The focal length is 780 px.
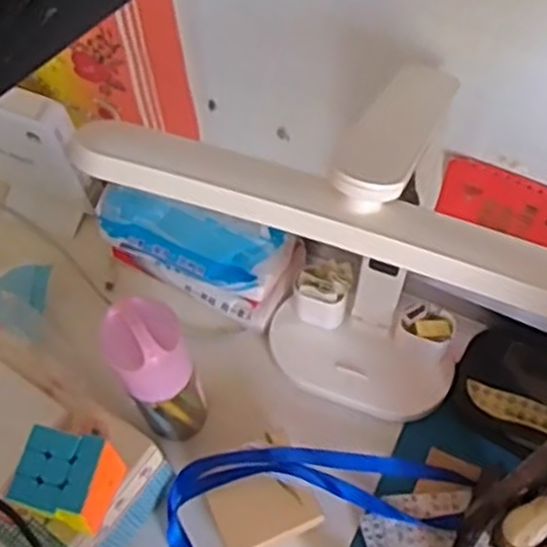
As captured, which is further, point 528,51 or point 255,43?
point 255,43

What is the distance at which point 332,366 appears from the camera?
0.699 metres

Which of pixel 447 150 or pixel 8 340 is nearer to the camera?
pixel 447 150

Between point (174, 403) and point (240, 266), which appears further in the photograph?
point (240, 266)

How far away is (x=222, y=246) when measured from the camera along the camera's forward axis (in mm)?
698

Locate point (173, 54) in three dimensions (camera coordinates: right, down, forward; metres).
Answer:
(-0.077, -0.168, 0.612)

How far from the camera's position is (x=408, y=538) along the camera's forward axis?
2.096 ft

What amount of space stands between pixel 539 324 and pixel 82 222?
0.446m

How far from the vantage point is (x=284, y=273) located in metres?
0.708

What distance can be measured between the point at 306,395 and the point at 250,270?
0.409 feet

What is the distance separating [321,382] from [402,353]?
0.077 metres

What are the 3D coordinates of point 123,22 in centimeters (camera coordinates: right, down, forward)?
(-11.1, -18.6, 59.1)

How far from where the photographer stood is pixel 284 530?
0.613 metres

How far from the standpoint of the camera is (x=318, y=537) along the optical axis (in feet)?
2.137

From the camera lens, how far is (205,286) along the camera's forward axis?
71.1cm

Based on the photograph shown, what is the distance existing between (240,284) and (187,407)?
4.92 inches

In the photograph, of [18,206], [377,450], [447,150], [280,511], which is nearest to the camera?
[447,150]

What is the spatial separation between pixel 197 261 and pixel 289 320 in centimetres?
10.0

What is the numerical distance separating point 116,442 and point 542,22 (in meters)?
0.410

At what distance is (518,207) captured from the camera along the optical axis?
1.856 feet

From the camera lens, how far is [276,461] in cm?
63.7

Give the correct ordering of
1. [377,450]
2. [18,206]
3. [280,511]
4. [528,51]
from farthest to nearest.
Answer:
[18,206] > [377,450] > [280,511] > [528,51]

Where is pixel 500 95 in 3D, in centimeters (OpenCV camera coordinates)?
(14.3, -11.2, 49.8)
